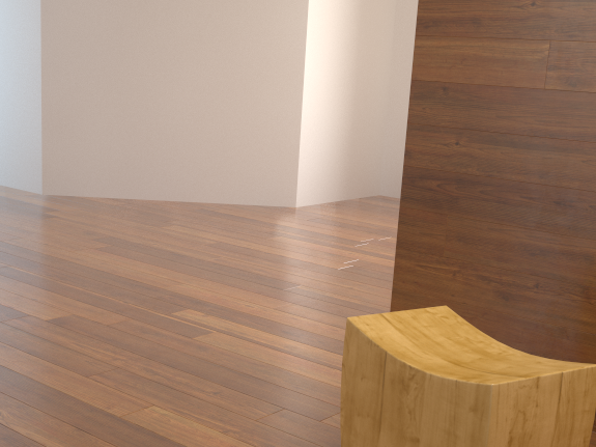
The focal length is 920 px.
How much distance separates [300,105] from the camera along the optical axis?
661 centimetres

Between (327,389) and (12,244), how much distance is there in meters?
2.56

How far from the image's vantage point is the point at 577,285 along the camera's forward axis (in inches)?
112

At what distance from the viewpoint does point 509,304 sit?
9.85ft

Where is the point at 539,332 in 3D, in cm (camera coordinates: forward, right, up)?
(295, 77, -35)

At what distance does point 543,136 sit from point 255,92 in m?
3.90

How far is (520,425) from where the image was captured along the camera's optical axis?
6.66 ft

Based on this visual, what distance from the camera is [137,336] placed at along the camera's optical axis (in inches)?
138

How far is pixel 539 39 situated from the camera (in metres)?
2.86

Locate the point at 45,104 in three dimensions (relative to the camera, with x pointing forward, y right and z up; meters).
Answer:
(6.52, -1.79, 0.84)

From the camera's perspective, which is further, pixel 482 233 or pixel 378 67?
pixel 378 67

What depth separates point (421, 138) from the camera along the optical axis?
3.15m

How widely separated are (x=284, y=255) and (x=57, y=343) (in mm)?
1942

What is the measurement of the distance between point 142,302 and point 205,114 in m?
2.83

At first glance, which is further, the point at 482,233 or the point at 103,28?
the point at 103,28

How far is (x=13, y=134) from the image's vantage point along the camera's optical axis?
677cm

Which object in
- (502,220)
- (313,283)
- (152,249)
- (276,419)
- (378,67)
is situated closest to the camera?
(276,419)

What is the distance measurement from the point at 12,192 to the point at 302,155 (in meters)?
2.12

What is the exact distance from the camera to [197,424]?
2.71 meters

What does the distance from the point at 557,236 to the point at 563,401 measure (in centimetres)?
89

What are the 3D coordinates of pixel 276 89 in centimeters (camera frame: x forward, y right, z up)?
(658, -16, 94)

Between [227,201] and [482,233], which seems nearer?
[482,233]

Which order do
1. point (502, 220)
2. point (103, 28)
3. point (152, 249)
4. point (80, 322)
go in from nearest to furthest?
point (502, 220), point (80, 322), point (152, 249), point (103, 28)
